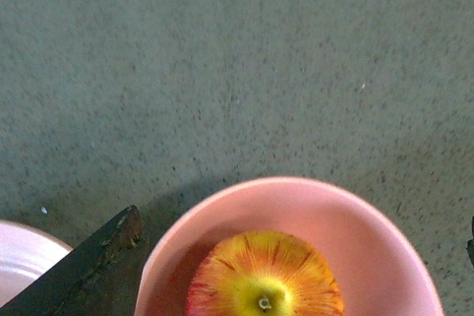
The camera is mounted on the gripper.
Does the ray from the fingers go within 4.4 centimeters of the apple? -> No
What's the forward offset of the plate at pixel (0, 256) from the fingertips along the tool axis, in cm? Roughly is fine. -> 7 centimeters
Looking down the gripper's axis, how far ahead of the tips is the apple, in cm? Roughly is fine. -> 3 centimeters
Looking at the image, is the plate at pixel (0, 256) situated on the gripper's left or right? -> Left
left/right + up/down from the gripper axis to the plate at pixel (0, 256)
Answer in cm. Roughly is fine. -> Left: 15 centimeters, down: 9 centimeters
